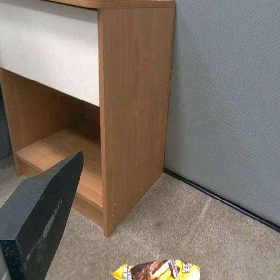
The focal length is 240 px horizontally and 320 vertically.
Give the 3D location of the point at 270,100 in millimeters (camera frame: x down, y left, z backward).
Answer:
(-76, -335, -582)

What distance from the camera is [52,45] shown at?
1.775ft

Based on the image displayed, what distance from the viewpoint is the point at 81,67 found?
1.689ft

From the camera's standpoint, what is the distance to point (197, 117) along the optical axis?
0.723 m

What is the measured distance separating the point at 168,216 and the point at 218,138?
23.1 cm

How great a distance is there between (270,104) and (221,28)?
0.199 m

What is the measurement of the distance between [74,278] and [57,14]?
0.425m

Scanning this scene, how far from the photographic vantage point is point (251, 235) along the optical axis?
0.634 metres

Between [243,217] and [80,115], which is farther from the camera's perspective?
[80,115]

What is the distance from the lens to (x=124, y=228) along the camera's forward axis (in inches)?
25.53

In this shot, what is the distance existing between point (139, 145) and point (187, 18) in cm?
29.9

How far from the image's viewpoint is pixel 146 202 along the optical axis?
2.394ft

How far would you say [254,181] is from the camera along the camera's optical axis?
663mm

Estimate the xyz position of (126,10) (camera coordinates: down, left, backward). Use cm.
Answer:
(-19.9, 2.5, -49.9)

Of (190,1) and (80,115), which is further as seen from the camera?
(80,115)

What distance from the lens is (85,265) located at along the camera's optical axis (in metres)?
0.560
